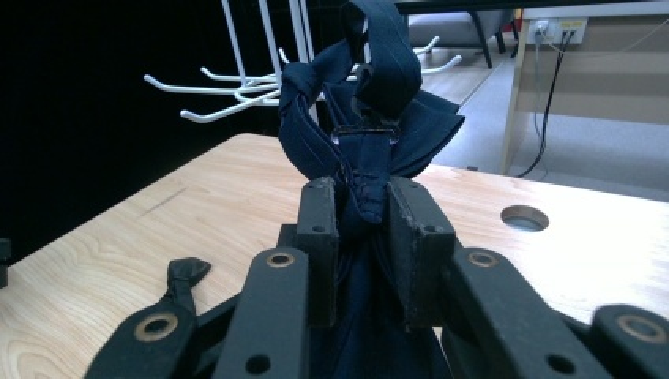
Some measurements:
Operator: Is the spot at pixel x=470, y=302 set back farther from the camera than the spot at pixel x=30, y=54?
Robot: No.
Operator: The spot at pixel x=30, y=54 from the spot at pixel x=171, y=158, distance? Reply in plain English.
Robot: About 49.2 centimeters, straight-line.
Operator: Please tell me the depth of the spot at pixel x=171, y=158 as seen from the camera. Reply in plain English.
Robot: The depth is 127.2 centimeters.
Operator: The spot at pixel x=654, y=146 and the spot at pixel x=654, y=221: distance? Reply in plain English.
Robot: Looks like 171.7 centimeters.
Operator: distance camera the spot at pixel x=546, y=32
Reply in plain English.
Robot: That's 118.3 centimeters.
